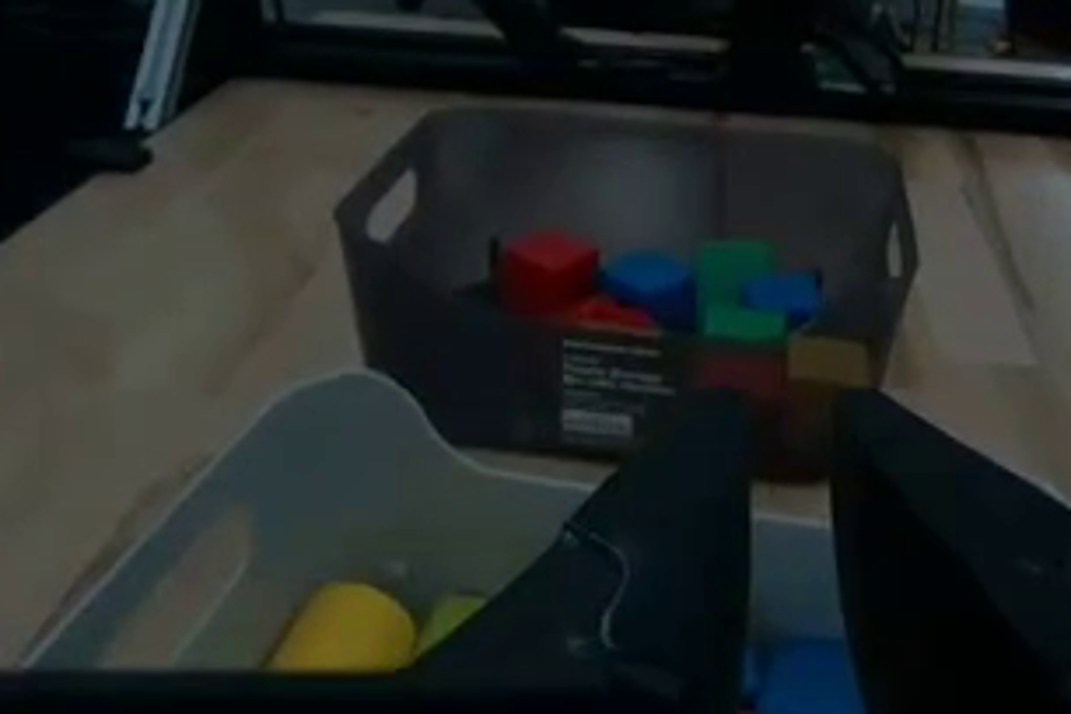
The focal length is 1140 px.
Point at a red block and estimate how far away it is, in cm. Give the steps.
Location: (547, 264)
Edges: (498, 274), (596, 274)
Apparent size = 596 - 498 = 98 px
True size ≈ 4.0 cm
Depth = focal length * true size / apparent size = 1140 * 4.0 / 98 = 46.5 cm
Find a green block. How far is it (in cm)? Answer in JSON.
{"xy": [740, 257], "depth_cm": 48.1}
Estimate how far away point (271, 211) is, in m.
0.568
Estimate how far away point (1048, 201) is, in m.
0.648
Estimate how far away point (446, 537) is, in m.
0.297
